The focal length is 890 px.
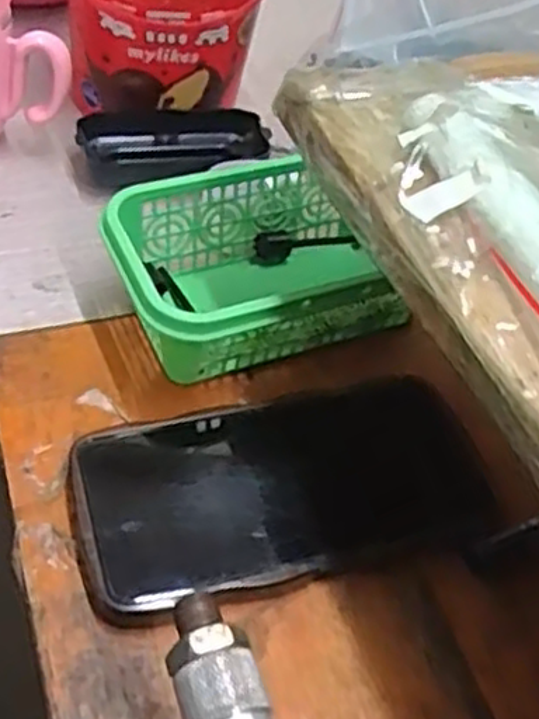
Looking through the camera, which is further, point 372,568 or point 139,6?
point 139,6

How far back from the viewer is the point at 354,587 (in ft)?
1.173

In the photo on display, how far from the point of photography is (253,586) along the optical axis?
342 mm

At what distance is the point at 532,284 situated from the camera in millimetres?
269

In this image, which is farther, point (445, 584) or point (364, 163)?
point (445, 584)

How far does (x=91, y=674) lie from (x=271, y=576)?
72 mm

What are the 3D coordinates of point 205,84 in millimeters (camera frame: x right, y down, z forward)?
(-37, -162, 508)

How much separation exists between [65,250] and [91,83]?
0.126m

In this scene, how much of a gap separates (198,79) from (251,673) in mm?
351

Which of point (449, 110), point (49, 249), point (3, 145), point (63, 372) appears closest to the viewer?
point (449, 110)

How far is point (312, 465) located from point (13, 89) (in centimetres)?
26.1

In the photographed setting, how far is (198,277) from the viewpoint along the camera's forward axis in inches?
17.90

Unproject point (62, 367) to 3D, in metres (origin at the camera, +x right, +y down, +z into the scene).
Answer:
(-0.095, 0.003, 0.405)

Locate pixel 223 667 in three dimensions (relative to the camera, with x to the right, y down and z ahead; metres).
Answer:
(-0.013, 0.082, 0.254)

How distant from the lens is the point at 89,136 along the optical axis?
50.2 centimetres

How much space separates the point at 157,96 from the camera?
0.507m

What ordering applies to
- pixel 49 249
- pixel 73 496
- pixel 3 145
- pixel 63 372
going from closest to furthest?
pixel 73 496
pixel 63 372
pixel 49 249
pixel 3 145

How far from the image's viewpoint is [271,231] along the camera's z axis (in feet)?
1.510

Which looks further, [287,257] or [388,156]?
[287,257]

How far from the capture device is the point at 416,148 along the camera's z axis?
310 mm

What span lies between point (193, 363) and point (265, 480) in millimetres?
64

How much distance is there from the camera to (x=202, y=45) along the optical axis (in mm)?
484

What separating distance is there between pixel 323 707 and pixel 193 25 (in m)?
0.338
